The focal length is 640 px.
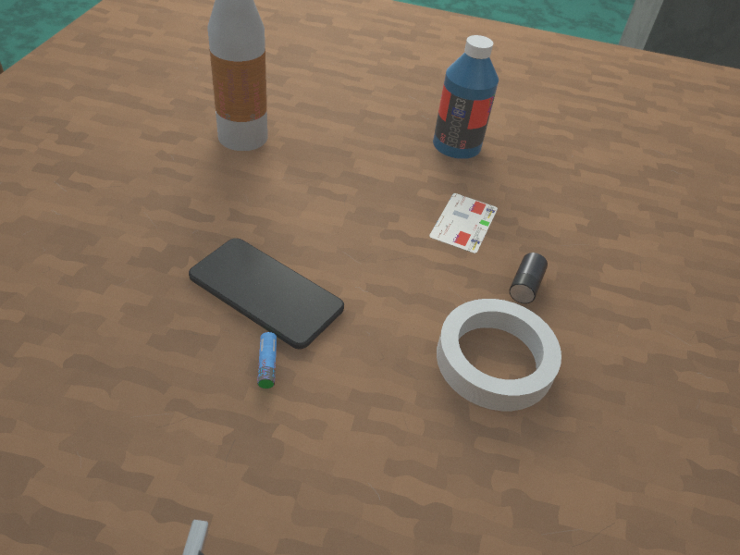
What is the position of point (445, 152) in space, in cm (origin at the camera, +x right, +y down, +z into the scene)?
(9.4, -15.6, 79.6)

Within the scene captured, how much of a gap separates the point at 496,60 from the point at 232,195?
0.50m

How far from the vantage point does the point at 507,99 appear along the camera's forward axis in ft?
2.97

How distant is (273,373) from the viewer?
538mm

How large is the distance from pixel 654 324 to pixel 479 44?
353 millimetres

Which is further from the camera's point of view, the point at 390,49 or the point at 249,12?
the point at 390,49

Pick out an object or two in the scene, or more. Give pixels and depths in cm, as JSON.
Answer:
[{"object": "card", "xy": [463, 223], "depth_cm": 71.0}, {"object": "battery", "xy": [266, 361], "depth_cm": 54.2}]

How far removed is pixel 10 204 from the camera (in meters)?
0.67

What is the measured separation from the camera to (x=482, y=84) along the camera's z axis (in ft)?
2.39

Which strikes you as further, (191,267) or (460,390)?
(191,267)

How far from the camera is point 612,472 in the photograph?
0.52 metres

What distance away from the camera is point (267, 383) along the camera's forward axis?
534mm

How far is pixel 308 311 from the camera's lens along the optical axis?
1.944ft

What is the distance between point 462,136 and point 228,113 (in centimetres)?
27.5

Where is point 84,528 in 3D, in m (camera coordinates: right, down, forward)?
(-0.199, 0.175, 0.448)

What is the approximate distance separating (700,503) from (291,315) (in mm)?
370

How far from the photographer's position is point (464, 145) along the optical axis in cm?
78.2

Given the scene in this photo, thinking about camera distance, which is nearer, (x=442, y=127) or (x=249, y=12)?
(x=249, y=12)
